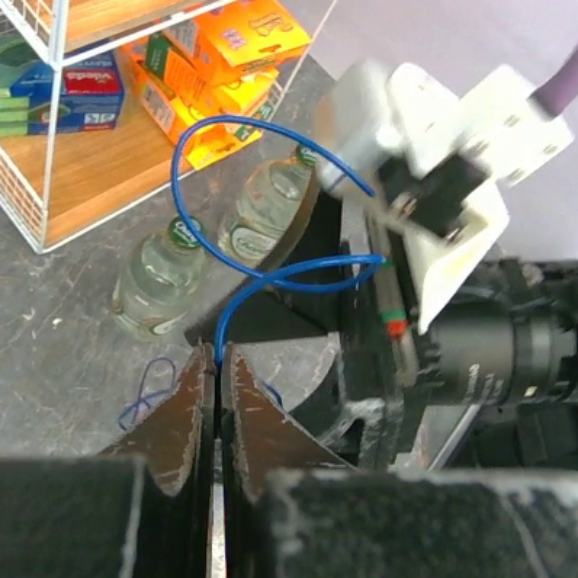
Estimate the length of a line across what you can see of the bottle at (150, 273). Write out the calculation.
Real span ≈ 5.9 cm
Opposite edges: (125, 263), (194, 292)
Span in the image = √((194 - 125)² + (292 - 263)²) = 75 px
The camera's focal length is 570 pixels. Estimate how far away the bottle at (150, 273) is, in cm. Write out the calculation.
Depth = focal length × real span / span in the image = 570 × 5.9 / 75 = 44.8 cm
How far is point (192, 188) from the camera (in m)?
0.619
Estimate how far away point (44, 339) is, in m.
0.503
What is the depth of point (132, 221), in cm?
57.9
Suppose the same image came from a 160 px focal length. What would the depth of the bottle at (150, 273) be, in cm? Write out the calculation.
Depth = focal length × real span / span in the image = 160 × 5.9 / 75 = 12.6 cm
